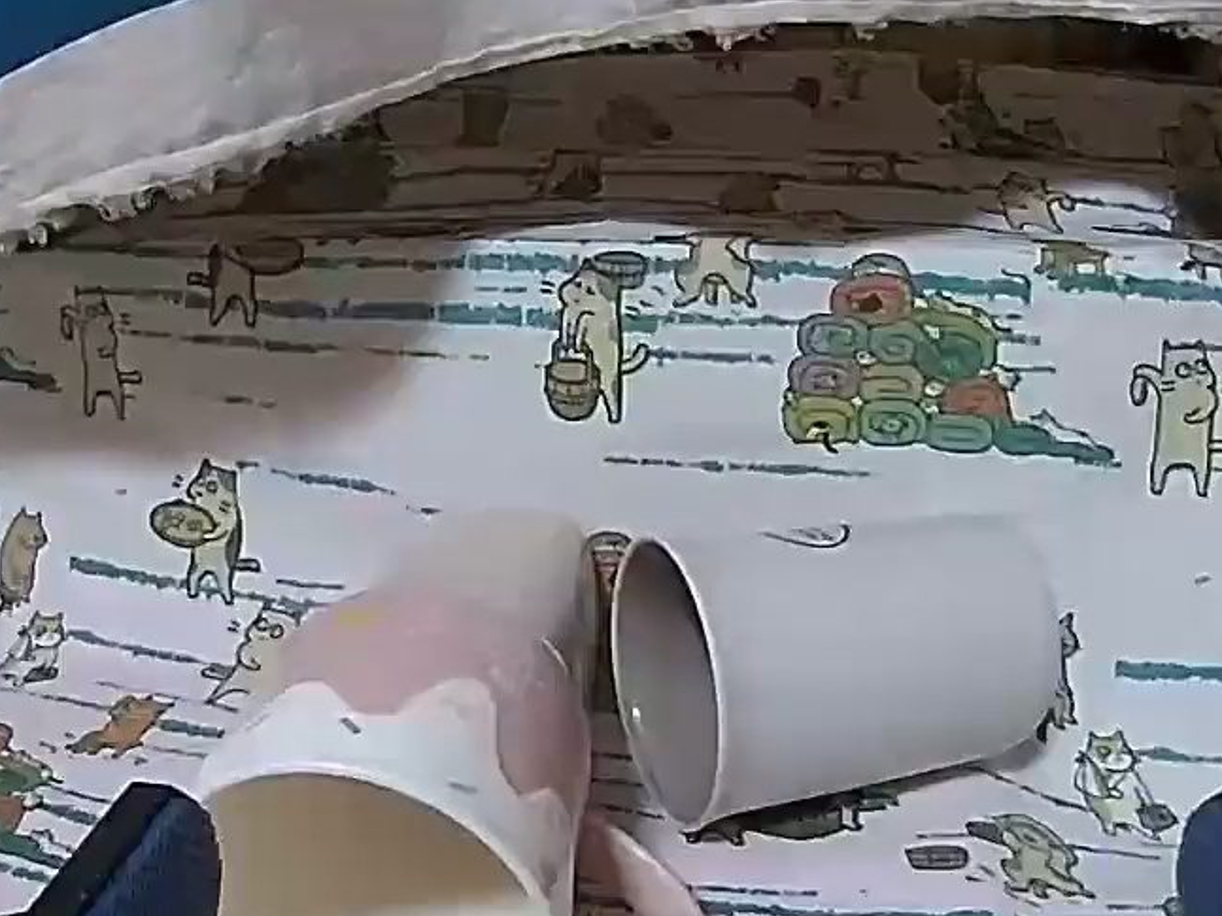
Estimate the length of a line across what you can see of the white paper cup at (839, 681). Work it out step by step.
Real span ≈ 7.1 cm
Endpoints: (828, 531), (847, 791)
Span in the image = √((847 - 828)² + (791 - 531)²) = 261 px
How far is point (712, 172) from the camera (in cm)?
46.8
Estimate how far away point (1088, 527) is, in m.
0.372
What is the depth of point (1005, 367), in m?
0.370
